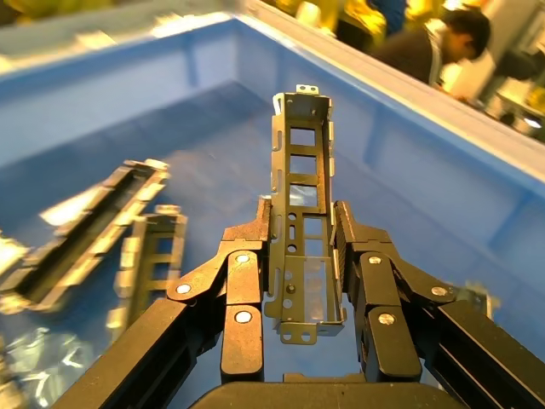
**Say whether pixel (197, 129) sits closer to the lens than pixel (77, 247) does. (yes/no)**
no

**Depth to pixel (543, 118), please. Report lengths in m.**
1.774 m

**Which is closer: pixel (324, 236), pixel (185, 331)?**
pixel (185, 331)

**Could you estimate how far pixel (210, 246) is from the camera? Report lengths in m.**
0.270 m

